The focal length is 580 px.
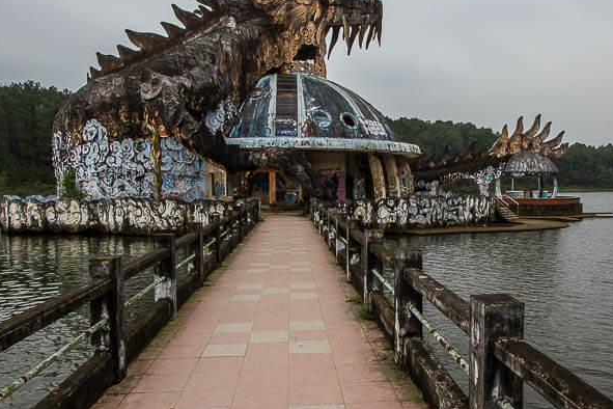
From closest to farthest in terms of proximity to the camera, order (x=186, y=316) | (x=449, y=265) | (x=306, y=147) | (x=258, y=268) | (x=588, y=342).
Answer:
(x=186, y=316) → (x=588, y=342) → (x=258, y=268) → (x=449, y=265) → (x=306, y=147)

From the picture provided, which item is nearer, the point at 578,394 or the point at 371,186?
the point at 578,394

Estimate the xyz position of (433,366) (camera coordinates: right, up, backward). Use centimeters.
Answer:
(104, -132, -465)

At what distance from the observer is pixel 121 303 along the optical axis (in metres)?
5.69

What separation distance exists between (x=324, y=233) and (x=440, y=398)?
492 inches

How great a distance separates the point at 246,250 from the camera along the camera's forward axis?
1523cm

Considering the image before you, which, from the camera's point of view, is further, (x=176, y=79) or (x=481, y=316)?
(x=176, y=79)

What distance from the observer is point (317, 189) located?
26.8 meters

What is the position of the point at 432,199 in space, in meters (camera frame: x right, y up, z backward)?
(6.46, 0.24, -29.25)

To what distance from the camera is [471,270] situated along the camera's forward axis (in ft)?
56.8

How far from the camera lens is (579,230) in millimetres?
31856

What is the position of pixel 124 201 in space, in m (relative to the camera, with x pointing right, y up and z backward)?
(-7.62, 0.10, -25.43)

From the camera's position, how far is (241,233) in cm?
1767

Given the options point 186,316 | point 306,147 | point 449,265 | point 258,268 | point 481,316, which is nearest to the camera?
point 481,316

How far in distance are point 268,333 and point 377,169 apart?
26.0 m

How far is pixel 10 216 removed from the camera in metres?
27.1

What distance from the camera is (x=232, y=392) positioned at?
5193 millimetres

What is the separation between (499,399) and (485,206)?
30310mm

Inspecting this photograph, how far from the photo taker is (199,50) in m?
26.8

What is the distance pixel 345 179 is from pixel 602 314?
23614mm

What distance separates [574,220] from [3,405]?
38.4m

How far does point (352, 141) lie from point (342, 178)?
5441 millimetres

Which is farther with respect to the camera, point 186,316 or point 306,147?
point 306,147
